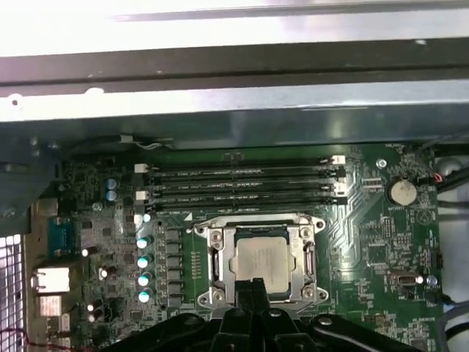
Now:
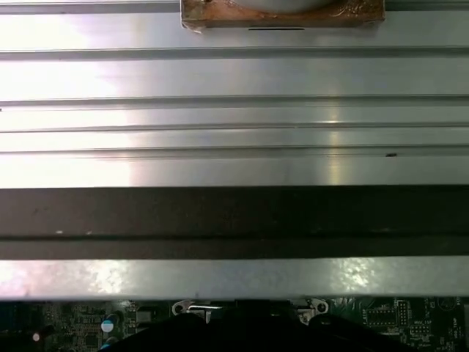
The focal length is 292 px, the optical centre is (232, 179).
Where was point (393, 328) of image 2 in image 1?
[379, 240]
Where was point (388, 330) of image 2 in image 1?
[374, 242]
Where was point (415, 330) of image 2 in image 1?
[397, 241]
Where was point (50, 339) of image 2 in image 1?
[94, 258]
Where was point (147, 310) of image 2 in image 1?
[174, 231]
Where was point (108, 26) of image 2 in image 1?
out of view
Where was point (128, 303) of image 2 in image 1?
[157, 226]
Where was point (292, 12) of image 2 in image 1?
out of view
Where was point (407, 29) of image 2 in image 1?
out of view
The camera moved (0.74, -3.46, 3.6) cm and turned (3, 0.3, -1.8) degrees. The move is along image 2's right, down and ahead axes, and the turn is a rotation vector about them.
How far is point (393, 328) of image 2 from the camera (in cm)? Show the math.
Same point in image 1: (379, 240)
Lens distortion: small
Corrected for the turn = (379, 240) rotated by (-3, -0.3, 1.8) degrees = (377, 261)
Parallax in y = 261 - 328 = -67 px
Pixels from centre = 261 - 179 = 82 px
Depth = (focal length * move down - pixels from centre * move ahead) / parallax = (292 * (-3.46) - 82 * 3.6) / (-67) = (-1010.32 - 295.2) / (-67) = -1305.52 / (-67) = 19.5 cm
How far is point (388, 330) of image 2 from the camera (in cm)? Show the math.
Same point in image 1: (374, 242)
Lens distortion: small
Corrected for the turn = (374, 242) rotated by (-3, -0.3, 1.8) degrees = (372, 262)
Parallax in y = 262 - 330 = -68 px
Pixels from centre = 262 - 179 = 83 px
Depth = (focal length * move down - pixels from centre * move ahead) / parallax = (292 * (-3.46) - 83 * 3.6) / (-68) = (-1010.32 - 298.8) / (-68) = -1309.12 / (-68) = 19.3 cm
